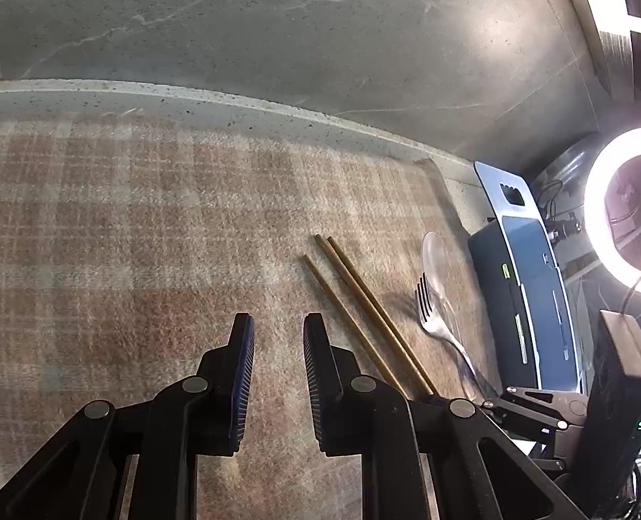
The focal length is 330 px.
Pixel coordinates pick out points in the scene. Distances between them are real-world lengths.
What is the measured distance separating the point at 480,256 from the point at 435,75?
0.20 meters

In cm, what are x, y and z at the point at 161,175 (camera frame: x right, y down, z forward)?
(-8.6, -4.6, 15.7)

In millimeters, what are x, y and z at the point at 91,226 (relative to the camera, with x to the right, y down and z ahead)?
(-108, -14, 125)

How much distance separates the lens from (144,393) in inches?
4.62

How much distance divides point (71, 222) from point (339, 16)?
239 millimetres

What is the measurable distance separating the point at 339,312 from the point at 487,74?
331 millimetres

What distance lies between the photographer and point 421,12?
0.21m

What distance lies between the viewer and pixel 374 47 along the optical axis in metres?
0.24

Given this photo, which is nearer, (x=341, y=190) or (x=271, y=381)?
(x=271, y=381)

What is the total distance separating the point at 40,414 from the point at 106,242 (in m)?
0.09

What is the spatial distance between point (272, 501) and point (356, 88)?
1.132 feet

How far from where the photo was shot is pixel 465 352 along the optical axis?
250mm

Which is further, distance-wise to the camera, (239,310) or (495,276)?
(495,276)

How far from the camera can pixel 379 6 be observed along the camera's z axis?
199 millimetres

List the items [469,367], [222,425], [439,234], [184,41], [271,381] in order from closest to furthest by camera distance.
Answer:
[222,425], [271,381], [184,41], [469,367], [439,234]

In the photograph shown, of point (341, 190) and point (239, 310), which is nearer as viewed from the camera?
point (239, 310)

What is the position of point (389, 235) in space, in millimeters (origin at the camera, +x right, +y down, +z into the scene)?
(54, -18, 247)

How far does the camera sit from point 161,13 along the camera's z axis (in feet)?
0.52

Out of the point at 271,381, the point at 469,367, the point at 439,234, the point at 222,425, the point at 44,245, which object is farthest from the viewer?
the point at 439,234

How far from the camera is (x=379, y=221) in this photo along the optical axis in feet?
0.81

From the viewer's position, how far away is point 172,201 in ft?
0.51

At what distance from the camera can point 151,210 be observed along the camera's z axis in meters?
0.15

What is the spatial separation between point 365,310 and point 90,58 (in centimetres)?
27.8
